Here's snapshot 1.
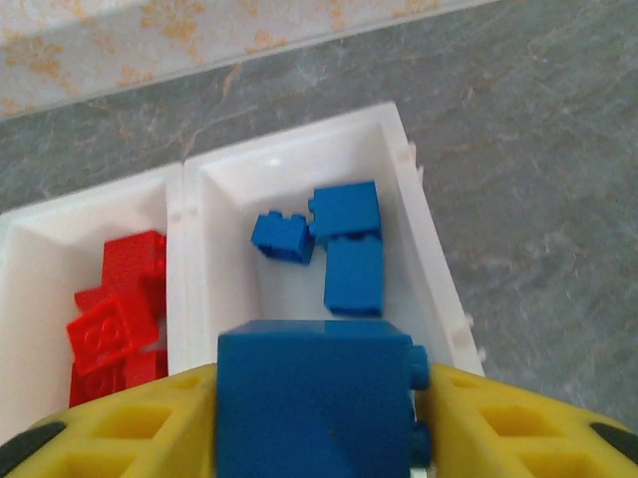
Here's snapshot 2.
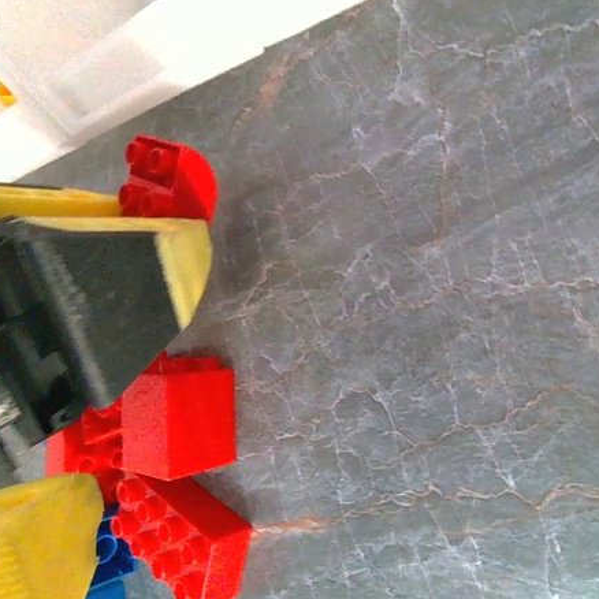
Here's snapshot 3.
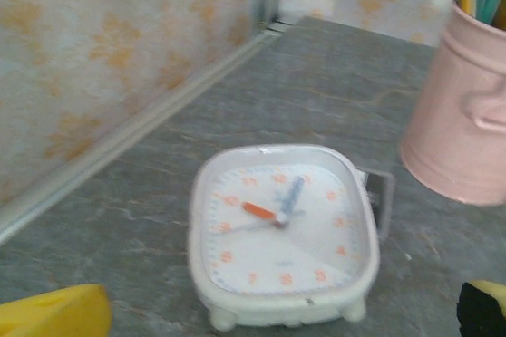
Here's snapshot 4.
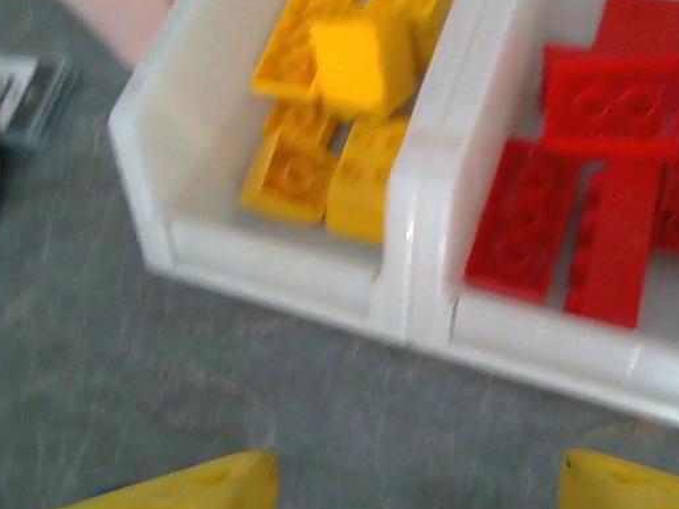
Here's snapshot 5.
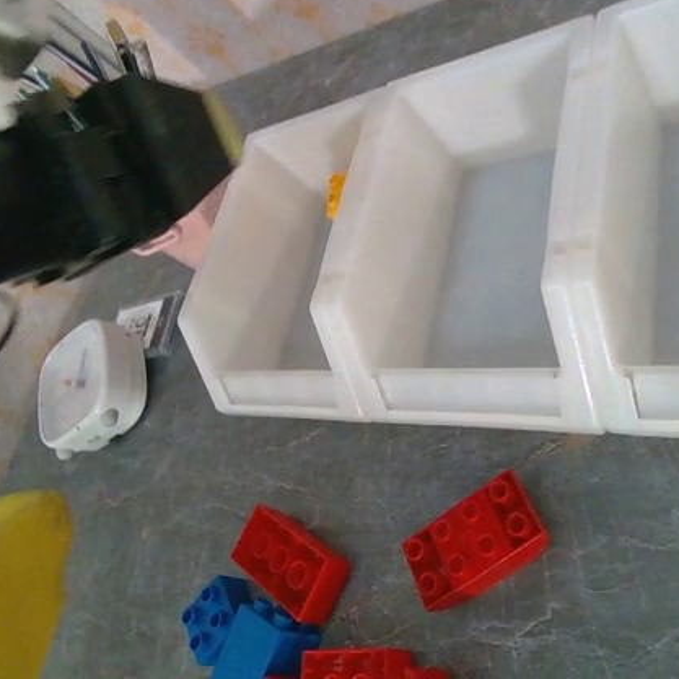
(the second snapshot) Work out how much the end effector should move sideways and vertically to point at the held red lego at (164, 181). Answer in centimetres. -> Needs 7.3 cm left and 2.7 cm up to point at the held red lego at (164, 181).
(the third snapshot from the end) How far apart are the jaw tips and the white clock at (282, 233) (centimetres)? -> Distance is 8.5 cm.
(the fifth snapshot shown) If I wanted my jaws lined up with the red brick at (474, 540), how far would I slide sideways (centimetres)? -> Looks like 3.5 cm right.
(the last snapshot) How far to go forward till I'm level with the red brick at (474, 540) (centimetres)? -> 12.7 cm or so.
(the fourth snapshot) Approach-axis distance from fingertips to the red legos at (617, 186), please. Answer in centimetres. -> About 11.8 cm, forward only.
